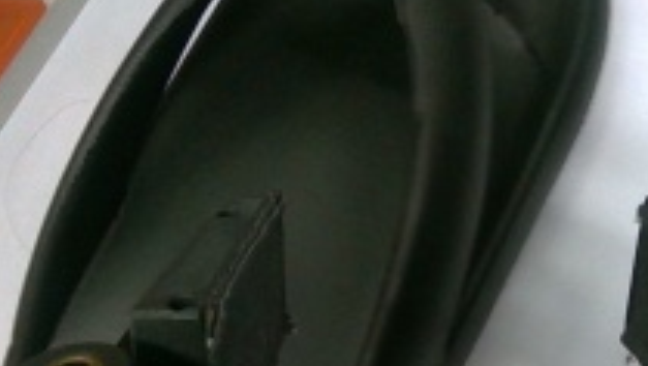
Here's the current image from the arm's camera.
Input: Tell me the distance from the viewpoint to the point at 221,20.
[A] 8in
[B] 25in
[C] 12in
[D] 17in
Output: A
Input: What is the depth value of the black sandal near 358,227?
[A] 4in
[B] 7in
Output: B
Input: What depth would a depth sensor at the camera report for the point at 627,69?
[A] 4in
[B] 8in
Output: B
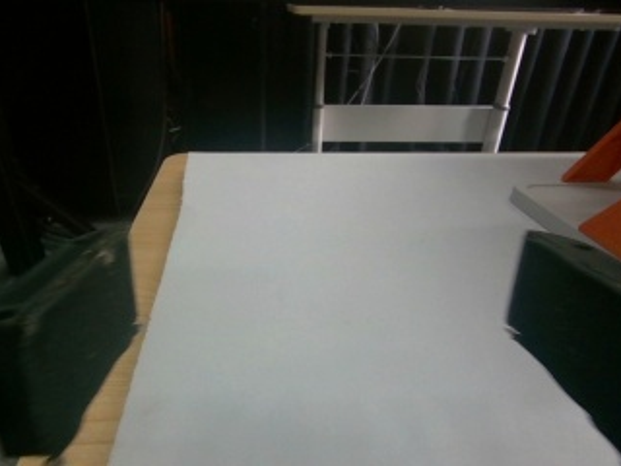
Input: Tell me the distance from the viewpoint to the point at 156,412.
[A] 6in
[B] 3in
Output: A
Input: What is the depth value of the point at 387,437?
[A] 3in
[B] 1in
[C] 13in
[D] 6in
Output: D
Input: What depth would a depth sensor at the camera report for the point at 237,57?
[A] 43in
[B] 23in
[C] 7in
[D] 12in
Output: A
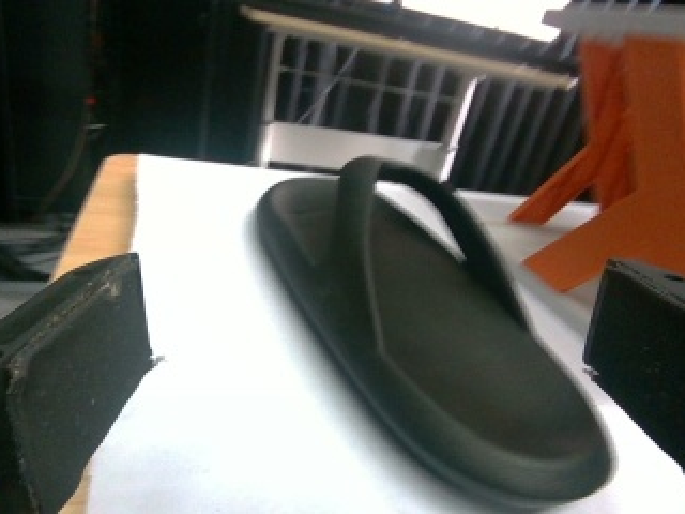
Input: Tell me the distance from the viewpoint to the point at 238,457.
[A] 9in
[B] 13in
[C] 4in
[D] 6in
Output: D
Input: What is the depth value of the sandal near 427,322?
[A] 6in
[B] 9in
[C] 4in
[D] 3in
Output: B
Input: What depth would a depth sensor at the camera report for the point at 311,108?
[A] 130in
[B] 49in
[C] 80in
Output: B
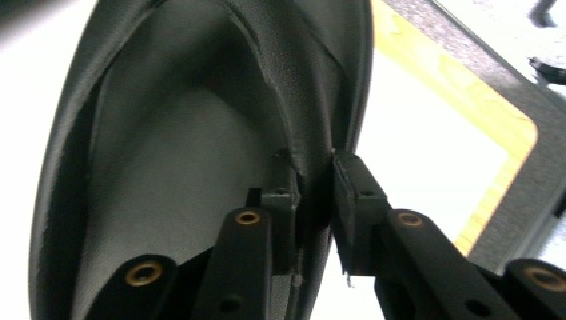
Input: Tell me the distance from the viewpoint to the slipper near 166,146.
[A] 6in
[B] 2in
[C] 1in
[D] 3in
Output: A
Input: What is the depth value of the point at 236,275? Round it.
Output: 2in
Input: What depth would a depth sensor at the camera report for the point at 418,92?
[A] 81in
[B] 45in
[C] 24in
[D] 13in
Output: D
